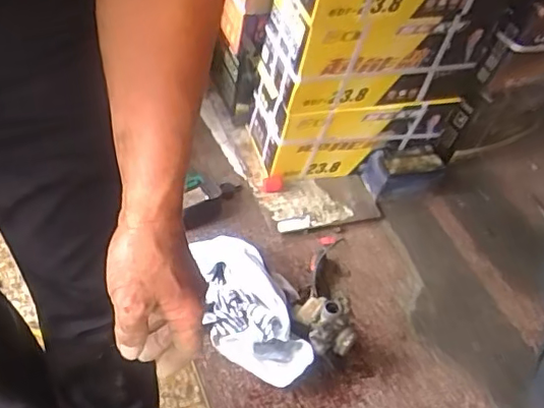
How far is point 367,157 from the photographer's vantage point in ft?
4.45

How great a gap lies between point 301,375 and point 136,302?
72.1cm

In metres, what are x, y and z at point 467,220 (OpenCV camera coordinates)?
(0.429, 0.042, 1.406)

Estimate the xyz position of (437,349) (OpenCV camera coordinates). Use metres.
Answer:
(0.309, 0.279, 1.161)

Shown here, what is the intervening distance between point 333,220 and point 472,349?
1.221 ft

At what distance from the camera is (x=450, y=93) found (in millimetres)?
1305

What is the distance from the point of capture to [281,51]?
46.41 inches

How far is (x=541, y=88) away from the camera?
1.52 m

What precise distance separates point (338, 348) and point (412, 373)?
0.16 metres

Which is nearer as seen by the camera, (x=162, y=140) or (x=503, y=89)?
(x=162, y=140)

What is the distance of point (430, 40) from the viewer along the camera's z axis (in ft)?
3.87

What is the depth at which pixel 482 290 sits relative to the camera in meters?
1.27

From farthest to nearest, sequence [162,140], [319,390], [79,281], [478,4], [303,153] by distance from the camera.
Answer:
1. [303,153]
2. [478,4]
3. [319,390]
4. [79,281]
5. [162,140]

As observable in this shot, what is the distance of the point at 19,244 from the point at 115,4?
30.3 cm

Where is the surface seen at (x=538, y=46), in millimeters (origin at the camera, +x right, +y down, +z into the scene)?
(499, -296, 1249)

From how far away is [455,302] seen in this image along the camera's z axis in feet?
4.11

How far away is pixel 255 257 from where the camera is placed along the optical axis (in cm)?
113.3

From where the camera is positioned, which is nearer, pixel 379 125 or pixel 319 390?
pixel 319 390

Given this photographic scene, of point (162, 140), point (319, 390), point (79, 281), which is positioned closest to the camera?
point (162, 140)

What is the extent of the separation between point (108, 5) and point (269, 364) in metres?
0.80

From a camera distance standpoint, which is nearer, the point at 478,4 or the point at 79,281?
the point at 79,281

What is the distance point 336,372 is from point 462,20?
27.08 inches

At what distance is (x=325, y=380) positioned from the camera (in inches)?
42.84
